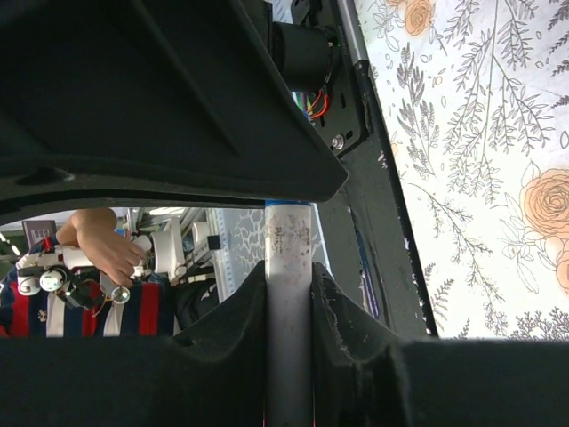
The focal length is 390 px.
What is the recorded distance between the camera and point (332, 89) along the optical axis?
1.262 feet

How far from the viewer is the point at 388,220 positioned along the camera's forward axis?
33.8 centimetres

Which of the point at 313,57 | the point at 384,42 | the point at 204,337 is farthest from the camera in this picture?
the point at 313,57

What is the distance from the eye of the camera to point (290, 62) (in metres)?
0.359

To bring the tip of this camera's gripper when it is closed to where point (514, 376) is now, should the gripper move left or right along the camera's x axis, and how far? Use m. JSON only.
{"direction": "right", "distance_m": 0.016}

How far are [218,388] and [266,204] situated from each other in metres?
0.074

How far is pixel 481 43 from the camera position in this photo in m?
0.248

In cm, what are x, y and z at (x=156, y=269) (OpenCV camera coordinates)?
(-33.4, 14.7, 100.4)

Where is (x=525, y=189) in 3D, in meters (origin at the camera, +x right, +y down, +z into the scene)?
(0.147, -0.014, 0.229)

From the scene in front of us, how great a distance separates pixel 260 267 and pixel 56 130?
0.071m

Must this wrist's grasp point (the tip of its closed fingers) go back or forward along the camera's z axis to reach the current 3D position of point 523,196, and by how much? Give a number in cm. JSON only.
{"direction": "forward", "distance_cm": 8.2}

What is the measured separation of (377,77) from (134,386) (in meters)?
0.348

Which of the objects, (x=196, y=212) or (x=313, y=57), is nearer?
(x=313, y=57)

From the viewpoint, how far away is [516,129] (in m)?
0.231

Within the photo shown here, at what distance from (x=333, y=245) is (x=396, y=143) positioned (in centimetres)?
13.6

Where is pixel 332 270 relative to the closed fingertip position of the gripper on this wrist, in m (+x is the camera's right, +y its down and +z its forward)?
(0.049, 0.043, 0.270)

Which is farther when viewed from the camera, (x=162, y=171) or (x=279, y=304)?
(x=279, y=304)

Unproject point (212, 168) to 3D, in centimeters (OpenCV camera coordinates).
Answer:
(-1.8, -1.2, 9.9)

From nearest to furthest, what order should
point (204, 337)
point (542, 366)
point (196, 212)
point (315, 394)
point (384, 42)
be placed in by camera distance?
point (542, 366) < point (204, 337) < point (315, 394) < point (384, 42) < point (196, 212)

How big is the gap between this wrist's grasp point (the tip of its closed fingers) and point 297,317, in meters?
0.038

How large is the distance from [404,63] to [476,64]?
0.222 feet

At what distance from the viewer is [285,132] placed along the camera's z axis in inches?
4.42

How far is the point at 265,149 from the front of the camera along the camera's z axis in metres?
0.108

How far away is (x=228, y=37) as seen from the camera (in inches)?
4.13

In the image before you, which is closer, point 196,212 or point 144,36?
point 144,36

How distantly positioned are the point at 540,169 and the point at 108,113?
23.1cm

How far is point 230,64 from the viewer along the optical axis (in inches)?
4.17
